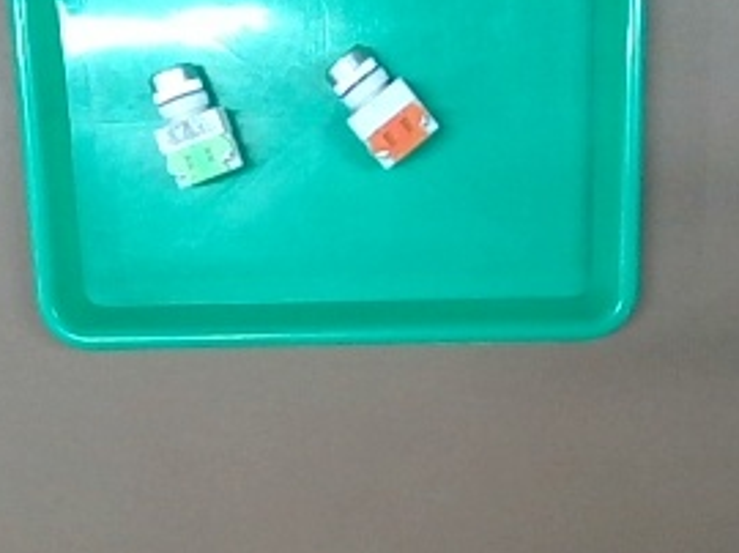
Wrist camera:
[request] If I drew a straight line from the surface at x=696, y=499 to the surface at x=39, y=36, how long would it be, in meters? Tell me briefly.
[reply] 0.465 m
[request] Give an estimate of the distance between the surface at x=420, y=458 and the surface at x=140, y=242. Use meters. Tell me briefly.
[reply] Looks like 0.209 m.
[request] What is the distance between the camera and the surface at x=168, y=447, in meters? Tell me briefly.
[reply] Close to 0.638 m.
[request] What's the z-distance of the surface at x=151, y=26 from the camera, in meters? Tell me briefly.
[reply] Close to 0.595 m.
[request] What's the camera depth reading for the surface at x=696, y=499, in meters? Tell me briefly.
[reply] 0.637 m or so.
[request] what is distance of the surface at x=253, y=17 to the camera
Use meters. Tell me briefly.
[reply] Depth: 0.593 m.
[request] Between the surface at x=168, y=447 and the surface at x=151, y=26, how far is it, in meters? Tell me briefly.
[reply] My estimate is 0.246 m.
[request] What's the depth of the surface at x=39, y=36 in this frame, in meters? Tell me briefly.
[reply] Roughly 0.585 m.
